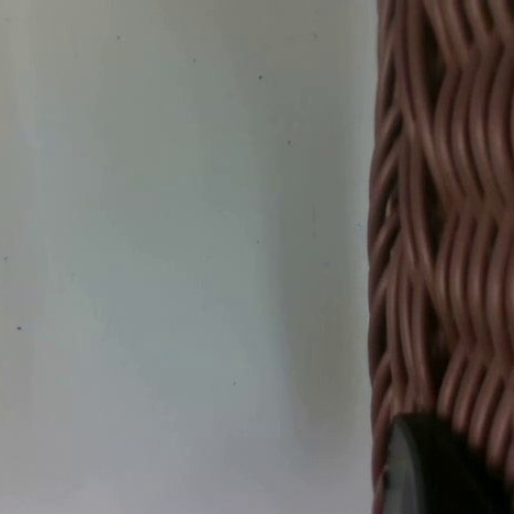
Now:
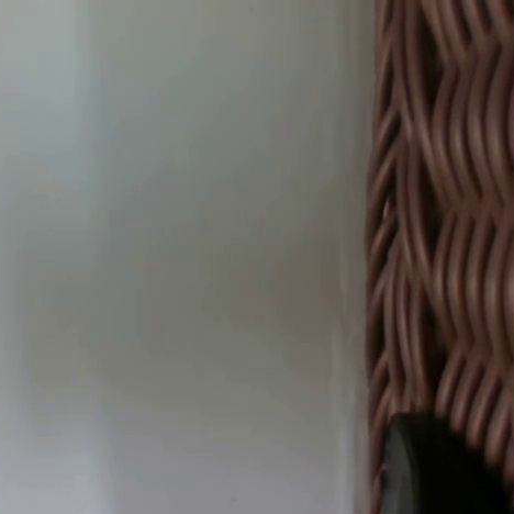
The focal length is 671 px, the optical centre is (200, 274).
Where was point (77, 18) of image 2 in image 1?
out of view
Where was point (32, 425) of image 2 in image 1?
out of view
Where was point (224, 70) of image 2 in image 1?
out of view
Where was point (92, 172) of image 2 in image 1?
out of view
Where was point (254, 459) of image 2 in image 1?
out of view
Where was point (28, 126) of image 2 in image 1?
out of view
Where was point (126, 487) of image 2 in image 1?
out of view
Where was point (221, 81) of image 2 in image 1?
out of view
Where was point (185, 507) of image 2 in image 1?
out of view
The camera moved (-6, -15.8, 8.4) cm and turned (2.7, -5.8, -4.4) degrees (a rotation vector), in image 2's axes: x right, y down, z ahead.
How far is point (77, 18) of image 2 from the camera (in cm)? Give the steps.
Match in image 1: out of view, so can't triangulate
Depth by eye ~ 13.4 cm
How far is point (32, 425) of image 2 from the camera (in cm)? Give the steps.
Match in image 1: out of view, so can't triangulate
Depth by eye ~ 13.8 cm
